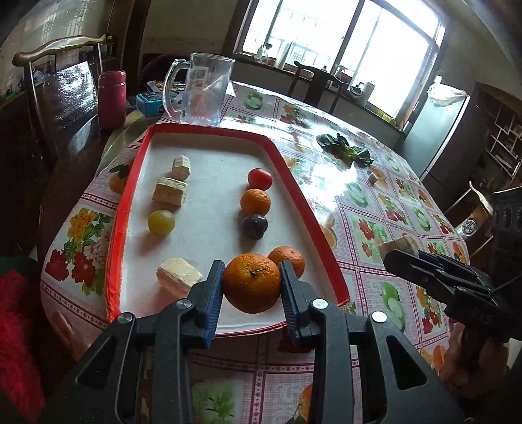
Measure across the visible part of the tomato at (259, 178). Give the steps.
True size ≈ 3.3 cm
Edge pixels: (247, 176), (272, 181)
Apparent size = √((272 − 247)² + (181 − 176)²) = 25 px
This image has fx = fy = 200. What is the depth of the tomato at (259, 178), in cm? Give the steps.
Depth = focal length × true size / apparent size = 200 × 3.3 / 25 = 26.4 cm
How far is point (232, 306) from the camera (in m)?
0.160
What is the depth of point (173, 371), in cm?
4.3
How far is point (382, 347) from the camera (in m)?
0.048
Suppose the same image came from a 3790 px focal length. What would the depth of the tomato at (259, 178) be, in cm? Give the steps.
Depth = focal length × true size / apparent size = 3790 × 3.3 / 25 = 500.3 cm
